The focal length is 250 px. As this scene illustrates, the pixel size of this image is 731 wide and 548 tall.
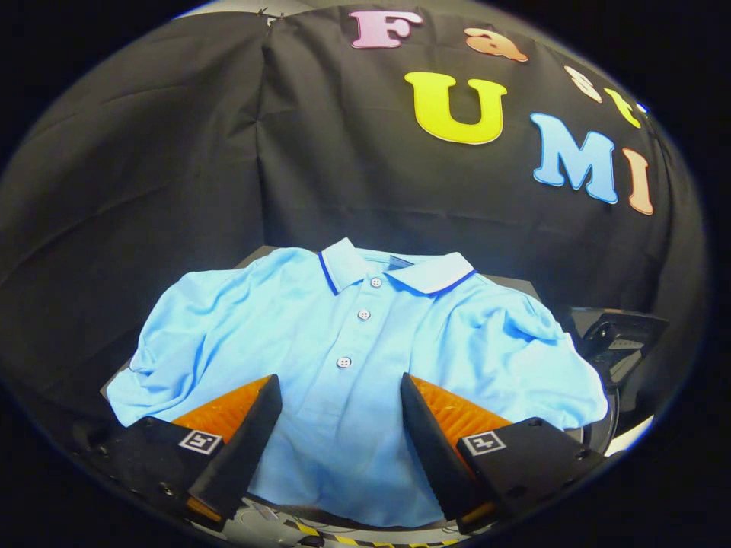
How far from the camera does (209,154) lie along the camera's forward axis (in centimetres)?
51.1

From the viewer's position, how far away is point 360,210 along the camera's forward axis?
755 mm

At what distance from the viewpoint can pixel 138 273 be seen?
1.506ft

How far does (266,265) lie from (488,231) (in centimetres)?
70.3

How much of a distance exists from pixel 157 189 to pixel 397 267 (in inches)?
24.72

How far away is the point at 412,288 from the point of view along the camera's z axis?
0.226 m

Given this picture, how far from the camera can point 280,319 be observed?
0.662ft

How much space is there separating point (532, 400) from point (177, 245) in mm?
785

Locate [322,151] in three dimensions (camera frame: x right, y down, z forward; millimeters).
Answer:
(-121, -420, 654)

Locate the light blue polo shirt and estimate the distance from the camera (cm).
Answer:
(356, 342), 17.6 cm

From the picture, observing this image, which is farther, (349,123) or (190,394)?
(349,123)

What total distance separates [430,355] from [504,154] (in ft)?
2.478

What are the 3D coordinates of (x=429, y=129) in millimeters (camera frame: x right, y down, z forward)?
(199, -499, 615)

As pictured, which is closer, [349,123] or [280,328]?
[280,328]

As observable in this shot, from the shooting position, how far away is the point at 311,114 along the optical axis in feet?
1.931

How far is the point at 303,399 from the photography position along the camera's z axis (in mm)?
130

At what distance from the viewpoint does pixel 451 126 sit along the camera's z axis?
596 mm

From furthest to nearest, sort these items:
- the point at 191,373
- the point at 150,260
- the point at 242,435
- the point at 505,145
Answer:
1. the point at 505,145
2. the point at 150,260
3. the point at 191,373
4. the point at 242,435
